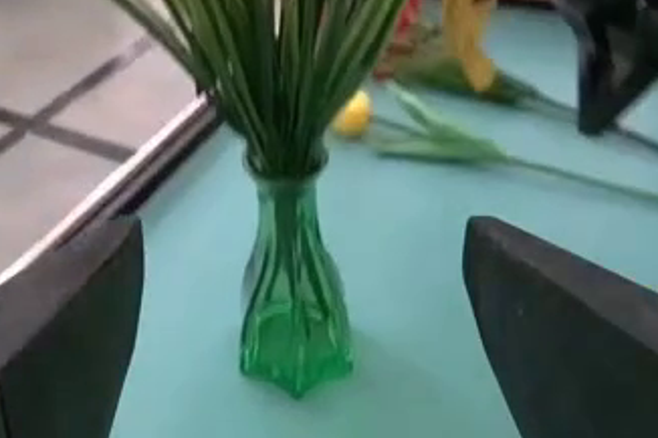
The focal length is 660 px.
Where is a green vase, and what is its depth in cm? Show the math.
Location: (295, 340)
Opposite edges: (244, 286), (341, 283)
Size in the image = sqrt((341 - 244)^2 + (286 - 283)^2) = 97 px
Physical size ≈ 4.8 cm
Distance from the camera = focal length * physical size / size in the image = 660 * 4.8 / 97 = 32.7 cm
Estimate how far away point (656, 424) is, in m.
0.064
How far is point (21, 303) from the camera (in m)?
0.073
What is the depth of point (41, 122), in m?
2.233
